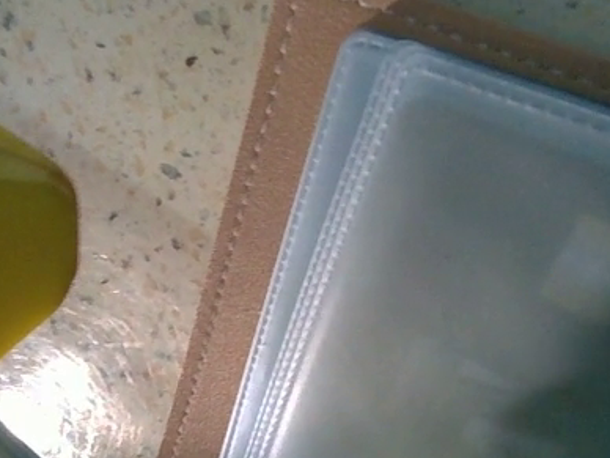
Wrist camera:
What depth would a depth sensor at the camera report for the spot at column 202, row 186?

around 4.3 inches

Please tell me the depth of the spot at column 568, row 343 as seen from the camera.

around 2.9 inches

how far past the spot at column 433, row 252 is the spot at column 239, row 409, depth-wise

around 1.2 inches

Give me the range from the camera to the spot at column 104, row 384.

around 5.6 inches

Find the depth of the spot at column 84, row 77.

around 4.5 inches

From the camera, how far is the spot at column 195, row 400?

around 5.0 inches

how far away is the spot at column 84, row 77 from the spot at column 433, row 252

around 2.9 inches

